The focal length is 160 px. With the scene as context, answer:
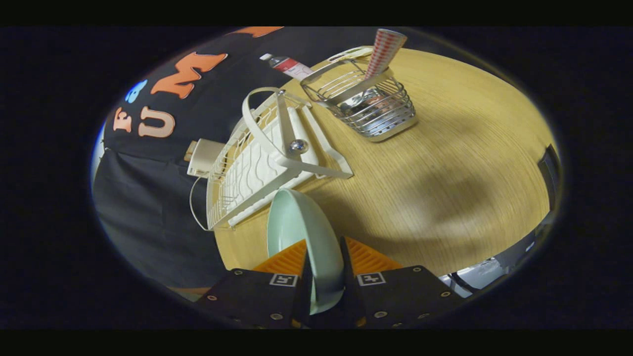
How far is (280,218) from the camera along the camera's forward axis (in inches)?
9.35

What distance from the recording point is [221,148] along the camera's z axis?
61.7cm

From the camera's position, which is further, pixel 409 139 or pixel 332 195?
pixel 332 195

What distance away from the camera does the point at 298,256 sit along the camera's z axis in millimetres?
107

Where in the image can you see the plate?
[301,227]

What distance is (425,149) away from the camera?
15.1cm

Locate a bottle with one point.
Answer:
[287,64]

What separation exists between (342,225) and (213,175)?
486mm

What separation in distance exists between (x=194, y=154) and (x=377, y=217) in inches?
26.58

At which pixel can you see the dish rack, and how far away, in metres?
[262,157], 0.350 metres

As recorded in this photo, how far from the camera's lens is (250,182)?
0.363 m

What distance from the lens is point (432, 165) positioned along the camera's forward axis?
14.4 cm

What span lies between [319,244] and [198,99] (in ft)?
2.667

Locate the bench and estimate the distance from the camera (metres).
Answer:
[445, 163], 0.134 metres

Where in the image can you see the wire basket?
(371, 106)

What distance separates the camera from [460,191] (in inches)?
4.71

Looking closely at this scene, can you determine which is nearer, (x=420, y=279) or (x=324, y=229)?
(x=420, y=279)

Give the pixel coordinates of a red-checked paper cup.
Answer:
(383, 51)

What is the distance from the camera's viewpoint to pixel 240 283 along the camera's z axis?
63 millimetres

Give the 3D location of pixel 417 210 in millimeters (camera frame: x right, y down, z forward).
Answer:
(103, 32, 149)

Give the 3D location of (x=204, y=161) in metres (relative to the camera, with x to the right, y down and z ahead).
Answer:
(-0.464, -0.106, 0.523)

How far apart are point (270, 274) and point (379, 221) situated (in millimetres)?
139
